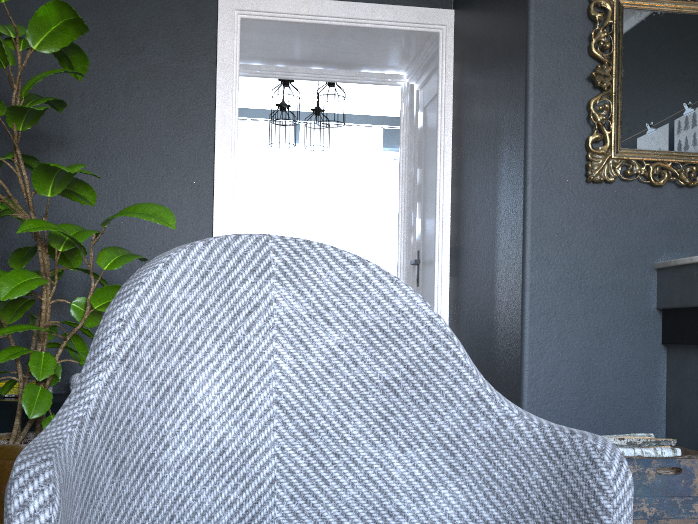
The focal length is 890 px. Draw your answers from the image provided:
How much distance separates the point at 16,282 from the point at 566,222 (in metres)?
1.91

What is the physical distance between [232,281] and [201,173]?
125 inches

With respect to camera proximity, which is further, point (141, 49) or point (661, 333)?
point (141, 49)

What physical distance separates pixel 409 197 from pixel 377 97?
12.2 ft

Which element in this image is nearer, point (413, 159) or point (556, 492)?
point (556, 492)

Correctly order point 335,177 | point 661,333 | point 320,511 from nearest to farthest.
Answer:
point 320,511 → point 661,333 → point 335,177

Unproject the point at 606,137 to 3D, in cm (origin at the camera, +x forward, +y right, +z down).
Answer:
(326, 94, -45)

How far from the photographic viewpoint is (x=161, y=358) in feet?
3.31

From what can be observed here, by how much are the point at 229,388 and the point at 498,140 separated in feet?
8.88

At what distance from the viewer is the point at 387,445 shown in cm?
111

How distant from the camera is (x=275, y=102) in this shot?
9.07 meters

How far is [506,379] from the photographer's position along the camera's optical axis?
3.36 metres

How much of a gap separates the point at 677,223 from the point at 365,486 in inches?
100

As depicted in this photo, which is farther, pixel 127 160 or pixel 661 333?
pixel 127 160

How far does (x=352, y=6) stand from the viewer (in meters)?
4.35

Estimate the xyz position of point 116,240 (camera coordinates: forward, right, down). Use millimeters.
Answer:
(4142, -1077, -98)

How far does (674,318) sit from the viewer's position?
318 centimetres

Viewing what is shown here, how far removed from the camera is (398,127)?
29.7 feet

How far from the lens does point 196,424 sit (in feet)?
3.41

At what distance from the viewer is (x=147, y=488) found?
971mm

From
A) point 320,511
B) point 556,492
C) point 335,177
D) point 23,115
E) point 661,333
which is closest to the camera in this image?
point 556,492

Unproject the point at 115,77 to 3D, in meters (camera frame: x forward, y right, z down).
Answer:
(4.20, -1.08, -0.85)

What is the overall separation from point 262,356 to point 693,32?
282 cm
